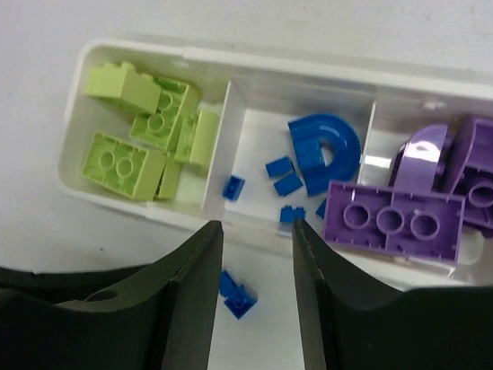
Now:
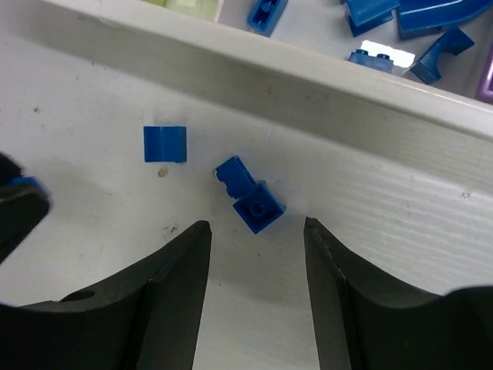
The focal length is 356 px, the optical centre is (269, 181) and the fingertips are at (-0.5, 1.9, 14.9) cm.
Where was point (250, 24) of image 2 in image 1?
[224, 197]
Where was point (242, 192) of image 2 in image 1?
[229, 293]
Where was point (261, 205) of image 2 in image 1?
[240, 301]
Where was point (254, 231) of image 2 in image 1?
[237, 318]
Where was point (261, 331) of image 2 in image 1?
out of view
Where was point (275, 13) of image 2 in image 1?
[237, 190]
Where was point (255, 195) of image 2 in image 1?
[237, 294]
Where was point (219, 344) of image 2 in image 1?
out of view
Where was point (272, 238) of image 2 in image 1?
[250, 323]
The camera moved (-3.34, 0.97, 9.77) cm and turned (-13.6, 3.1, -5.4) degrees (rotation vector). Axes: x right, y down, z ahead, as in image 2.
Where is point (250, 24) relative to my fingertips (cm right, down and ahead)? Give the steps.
Match in image 1: (224, 197)
Lens distortion: small
Corrected for the turn = (224, 197) rotated by (13.6, -3.1, 5.4) degrees = (206, 106)
Disparity in y = 106 - 24 = 82 px
Pixels from centre = 106 - 181 = -75 px
Depth = (focal length * move down - pixels from centre * move ahead) / disparity = (356 * 0.97 - (-75) * 9.77) / 82 = (345.32 - (-732.75)) / 82 = 1078.07 / 82 = 13.1 cm
Right of the camera = (x - centre x) * depth / focal length = (250 - 269) * 13.1 / 356 = -0.7 cm
Down from the camera = (y - centre y) * depth / focal length = (24 - 181) * 13.1 / 356 = -5.8 cm
Offset = (right, down, depth) - fingertips = (-0.7, -5.8, 13.1) - (-0.5, 1.9, 14.9) = (-0.2, -7.7, -1.8) cm
Between the fingers? no
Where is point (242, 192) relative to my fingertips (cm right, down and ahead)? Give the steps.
Match in image 1: (229, 293)
Lens distortion: small
Corrected for the turn = (229, 293) rotated by (13.6, -3.1, 5.4) degrees = (205, 201)
Disparity in x = 205 - 242 = -37 px
Pixels from centre = 205 - 269 = -64 px
Depth = (focal length * move right - pixels from centre * move ahead) / disparity = (356 * (-3.34) - (-64) * 9.77) / (-37) = (-1189.04 - (-625.28)) / (-37) = -563.76 / (-37) = 15.2 cm
Right of the camera = (x - centre x) * depth / focal length = (242 - 269) * 15.2 / 356 = -1.2 cm
Down from the camera = (y - centre y) * depth / focal length = (192 - 181) * 15.2 / 356 = 0.5 cm
Offset = (right, down, depth) - fingertips = (-1.2, 0.5, 15.2) - (-0.5, 1.9, 14.9) = (-0.7, -1.4, 0.3) cm
Between the fingers? maybe
